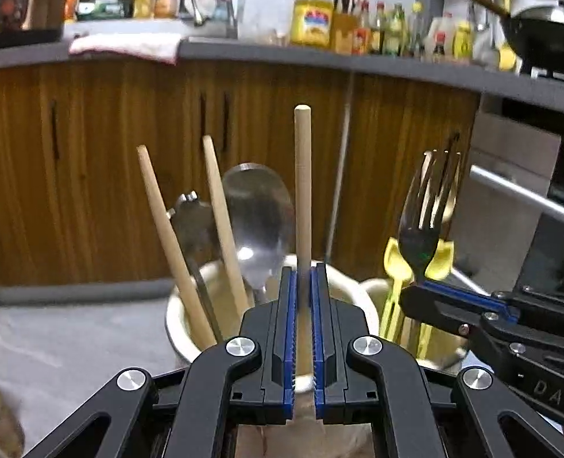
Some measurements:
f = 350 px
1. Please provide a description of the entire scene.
A black robotic gripper with blue edging reaches toward a pale container that holds wooden chopsticks and metal spoons. To the right, a second container holds forks and yellow utensils. Behind them are brown wooden panels beneath a grey counter on which bottles and other kitchen items stand.
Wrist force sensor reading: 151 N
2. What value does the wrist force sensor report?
151 N
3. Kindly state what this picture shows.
The picture shows a black gripper positioned in front of pale containers filled with chopsticks, spoons, forks and other utensils in a kitchen setting.
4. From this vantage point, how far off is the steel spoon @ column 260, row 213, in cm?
15.3
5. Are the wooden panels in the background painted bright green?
No, the panels are brown.
